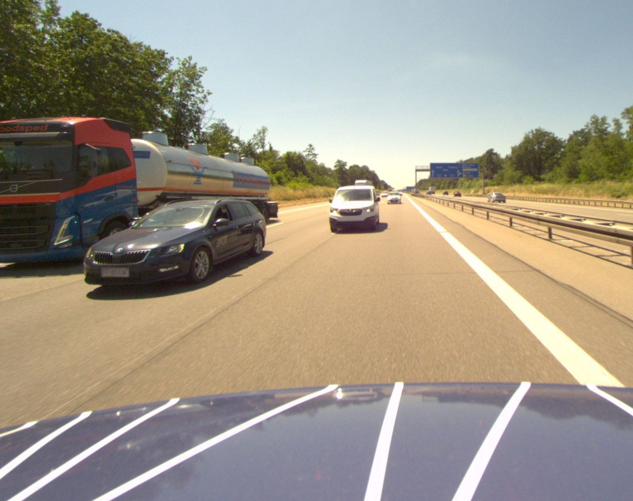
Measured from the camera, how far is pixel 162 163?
1333 centimetres

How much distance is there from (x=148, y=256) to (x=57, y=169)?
720 centimetres

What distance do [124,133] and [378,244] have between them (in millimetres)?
7685

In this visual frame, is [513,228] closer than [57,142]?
No

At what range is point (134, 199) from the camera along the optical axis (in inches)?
463

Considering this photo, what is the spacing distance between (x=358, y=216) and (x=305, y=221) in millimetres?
8728

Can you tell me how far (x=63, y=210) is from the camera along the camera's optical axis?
395 inches

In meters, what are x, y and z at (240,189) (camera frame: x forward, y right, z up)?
(18.73, -3.35, 2.96)

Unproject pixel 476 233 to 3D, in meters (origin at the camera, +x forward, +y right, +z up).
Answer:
(12.65, 5.80, 0.58)

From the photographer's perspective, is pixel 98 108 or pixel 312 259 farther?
pixel 98 108

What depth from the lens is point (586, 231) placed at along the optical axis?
685cm

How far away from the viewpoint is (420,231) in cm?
1405

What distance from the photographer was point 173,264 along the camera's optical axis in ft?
22.6

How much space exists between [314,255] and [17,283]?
606 centimetres

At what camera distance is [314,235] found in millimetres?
14755

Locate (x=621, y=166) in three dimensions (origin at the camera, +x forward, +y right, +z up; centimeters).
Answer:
(5365, 5261, 1390)

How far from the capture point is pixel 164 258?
274 inches

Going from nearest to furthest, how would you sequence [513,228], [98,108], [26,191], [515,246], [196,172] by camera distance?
[515,246] < [26,191] < [513,228] < [196,172] < [98,108]

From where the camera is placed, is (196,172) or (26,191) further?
(196,172)

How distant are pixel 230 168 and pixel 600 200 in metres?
39.2

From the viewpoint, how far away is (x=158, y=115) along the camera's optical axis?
3881 centimetres

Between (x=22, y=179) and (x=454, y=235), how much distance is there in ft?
38.3

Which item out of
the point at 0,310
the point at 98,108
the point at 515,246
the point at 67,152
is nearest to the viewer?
the point at 0,310
